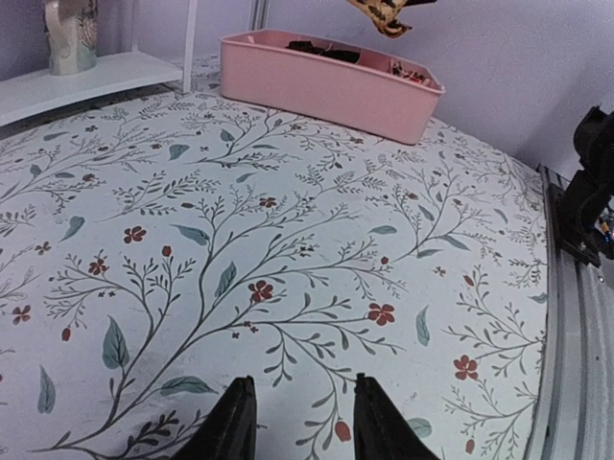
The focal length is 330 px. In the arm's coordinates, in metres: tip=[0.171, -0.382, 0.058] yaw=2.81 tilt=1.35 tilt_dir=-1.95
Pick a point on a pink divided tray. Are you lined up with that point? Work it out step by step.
Pink divided tray: pixel (361, 96)
Where the gripper would land, going straight down: (282, 433)
Offset right in the image ≈ 0.070 m
Offset up in the image ≈ 0.357 m
Image right, in the arm's axes = (cos(yaw), sin(yaw)) = (cos(2.81), sin(2.81)) = (-0.946, 0.326)
Image up, in the arm's axes = (-sin(yaw), cos(yaw)) = (-0.326, -0.946)
Move = offset right × image right + offset up × image up = 0.070 × (-0.946, 0.326) + 0.357 × (-0.326, -0.946) = (-0.183, -0.315) m
Target = tip + move = (0.171, -0.382) + (-0.183, -0.315) = (-0.012, -0.697) m
Distance to move = √((-0.183)² + (-0.315)²) = 0.364 m
Lined up (within 0.02 m)? 0.364 ≥ 0.02, so no
